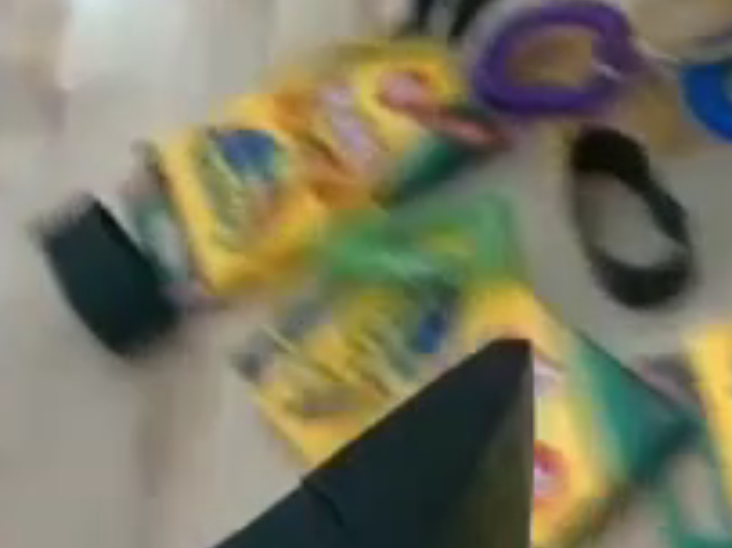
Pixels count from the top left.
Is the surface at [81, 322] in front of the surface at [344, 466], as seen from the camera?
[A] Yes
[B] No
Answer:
B
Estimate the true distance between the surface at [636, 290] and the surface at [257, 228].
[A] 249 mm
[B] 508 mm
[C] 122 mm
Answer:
C
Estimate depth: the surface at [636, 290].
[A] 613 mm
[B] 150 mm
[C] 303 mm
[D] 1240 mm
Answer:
C
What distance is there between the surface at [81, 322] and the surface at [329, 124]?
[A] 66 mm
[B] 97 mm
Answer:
B
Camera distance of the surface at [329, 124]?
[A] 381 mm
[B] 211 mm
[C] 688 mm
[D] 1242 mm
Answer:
A
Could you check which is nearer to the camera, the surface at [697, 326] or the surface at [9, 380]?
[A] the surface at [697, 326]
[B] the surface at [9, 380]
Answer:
A
